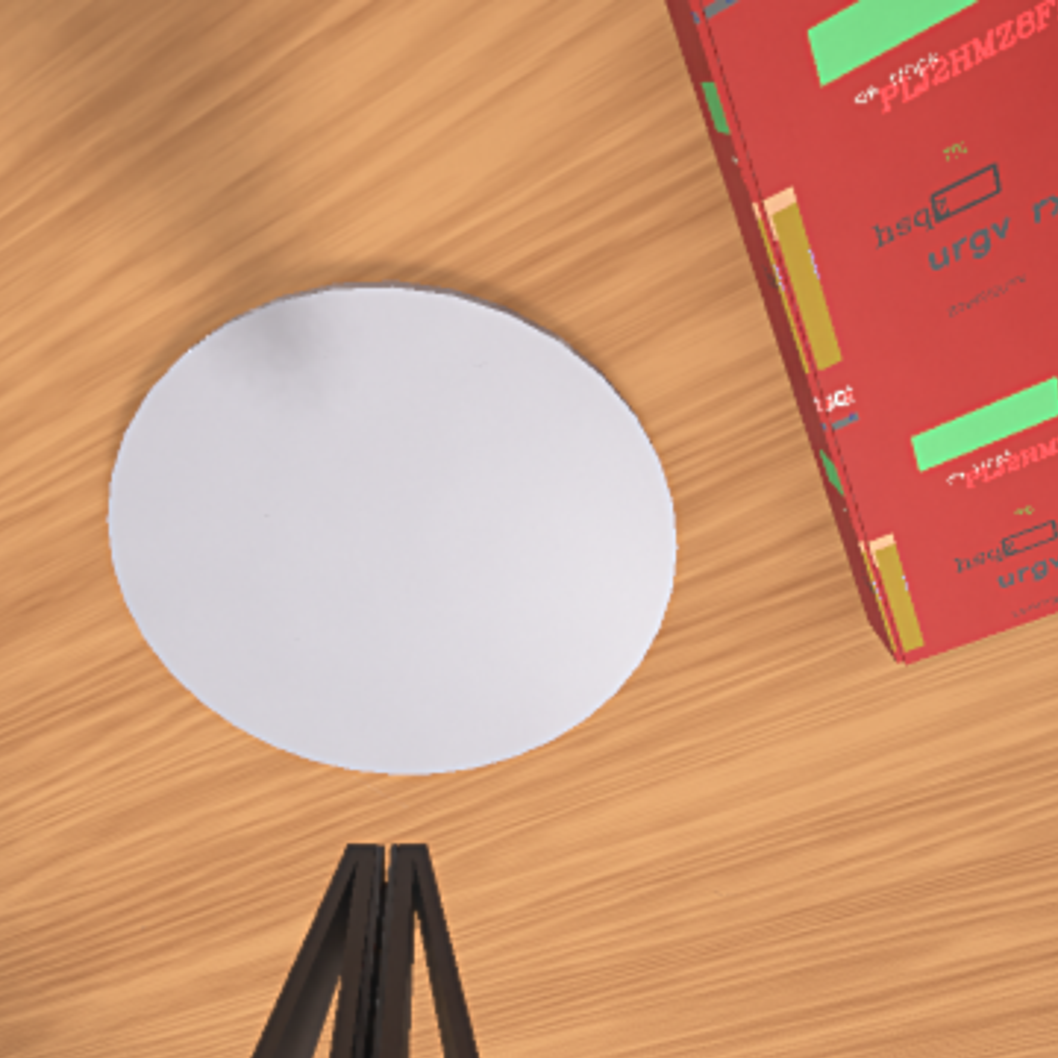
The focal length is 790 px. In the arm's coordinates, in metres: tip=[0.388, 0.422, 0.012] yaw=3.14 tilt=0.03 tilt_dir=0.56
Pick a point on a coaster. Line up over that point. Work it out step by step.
Coaster: at (392, 527)
Spot straight below the gripper: (421, 585)
Offset right in the image ~ -0.004 m
Offset up in the image ~ 0.011 m
Image right, in the arm's axes = (cos(yaw), sin(yaw)) = (cos(3.14), sin(3.14)) = (-1.000, 0.002)
Image up, in the arm's axes = (-sin(yaw), cos(yaw)) = (-0.002, -1.000)
Move = offset right * image right + offset up * image up = -0.004 * (-1.000, 0.002) + 0.011 * (-0.002, -1.000) = (0.004, -0.011) m
New position = tip + move = (0.388, 0.422) + (0.004, -0.011) = (0.392, 0.411) m
Length of the move = sqrt(0.004**2 + (-0.011)**2) = 0.012 m
Lined up to begin with (within 0.02 m)? 0.012 < 0.02, so yes
